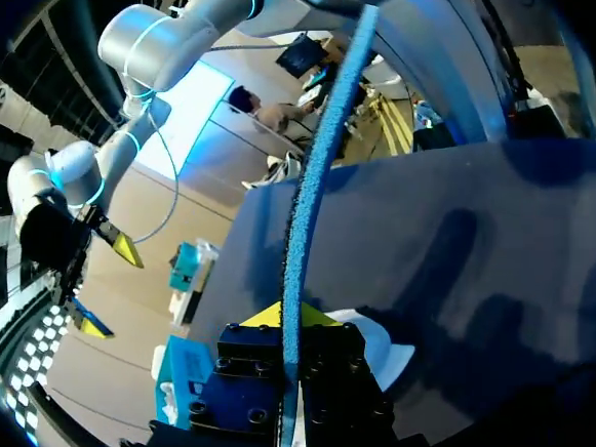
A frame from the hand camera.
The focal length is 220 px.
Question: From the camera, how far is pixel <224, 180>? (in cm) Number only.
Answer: 208.7

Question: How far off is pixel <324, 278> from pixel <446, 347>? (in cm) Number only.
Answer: 23.6

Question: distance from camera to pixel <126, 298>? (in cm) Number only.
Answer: 186.9

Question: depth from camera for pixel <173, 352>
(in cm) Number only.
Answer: 49.1

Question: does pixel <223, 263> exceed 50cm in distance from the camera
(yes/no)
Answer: Yes.

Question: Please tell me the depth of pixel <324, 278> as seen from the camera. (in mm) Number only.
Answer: 366

